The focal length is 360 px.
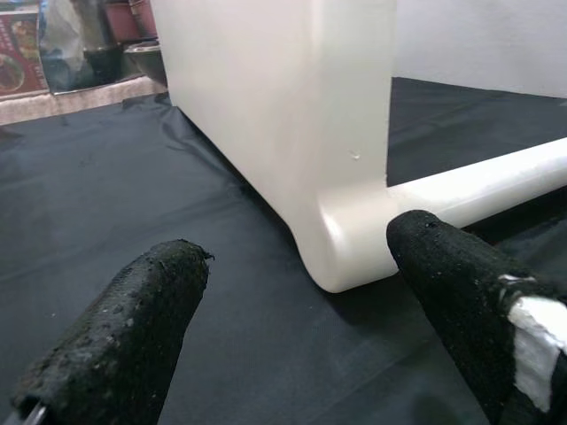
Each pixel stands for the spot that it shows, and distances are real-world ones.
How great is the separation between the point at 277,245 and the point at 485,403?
0.179 metres

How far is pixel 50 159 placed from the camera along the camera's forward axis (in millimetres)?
447

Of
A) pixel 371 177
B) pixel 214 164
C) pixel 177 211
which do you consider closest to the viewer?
pixel 371 177

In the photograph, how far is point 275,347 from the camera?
168mm

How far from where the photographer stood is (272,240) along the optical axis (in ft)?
0.816

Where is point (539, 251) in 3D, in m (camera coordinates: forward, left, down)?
(0.210, -0.147, 0.023)

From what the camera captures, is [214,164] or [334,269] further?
[214,164]

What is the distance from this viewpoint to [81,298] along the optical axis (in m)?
0.215

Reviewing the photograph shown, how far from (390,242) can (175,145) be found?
391mm

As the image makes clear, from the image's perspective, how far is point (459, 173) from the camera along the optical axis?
0.218 meters

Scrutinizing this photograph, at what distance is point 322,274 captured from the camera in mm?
193

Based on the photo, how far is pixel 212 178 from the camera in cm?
35.1

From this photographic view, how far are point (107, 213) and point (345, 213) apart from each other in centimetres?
22.4

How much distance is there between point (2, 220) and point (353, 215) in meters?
0.314

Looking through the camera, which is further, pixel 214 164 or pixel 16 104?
pixel 16 104

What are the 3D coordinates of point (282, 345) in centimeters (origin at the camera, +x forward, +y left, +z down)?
(16.9, 0.3, 6.2)

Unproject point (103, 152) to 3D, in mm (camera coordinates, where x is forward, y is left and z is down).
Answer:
(454, 233, -75)

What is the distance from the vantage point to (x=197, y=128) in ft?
1.640

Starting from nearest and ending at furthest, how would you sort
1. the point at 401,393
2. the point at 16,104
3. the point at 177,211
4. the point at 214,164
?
the point at 401,393 < the point at 177,211 < the point at 214,164 < the point at 16,104

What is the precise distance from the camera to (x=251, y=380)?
0.154 m

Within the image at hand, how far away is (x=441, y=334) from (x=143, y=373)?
64 mm

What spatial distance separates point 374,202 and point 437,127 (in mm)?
306
